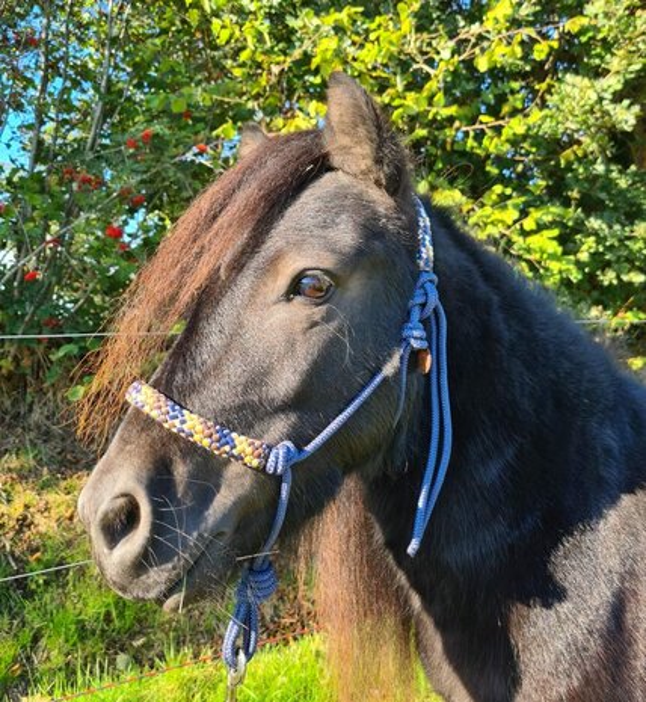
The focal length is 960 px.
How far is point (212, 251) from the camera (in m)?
0.902
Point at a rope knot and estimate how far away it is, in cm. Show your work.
Pixel: (420, 310)
Opposite edges: (412, 347), (429, 270)
Size in the image = √((429 - 412)² + (347 - 270)²) = 79 px
Physical size ≈ 7.6 cm
Depth = focal length · physical size / size in the image = 960 · 7.6 / 79 = 92.4 cm
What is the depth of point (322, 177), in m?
0.952
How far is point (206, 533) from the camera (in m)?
0.851
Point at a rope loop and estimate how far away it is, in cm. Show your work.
Pixel: (248, 612)
Opposite edges: (230, 669), (266, 559)
Size in the image = √((266 - 230)² + (669 - 559)²) = 116 px
Physical size ≈ 11.2 cm
Depth = focal length · physical size / size in the image = 960 · 11.2 / 116 = 92.7 cm
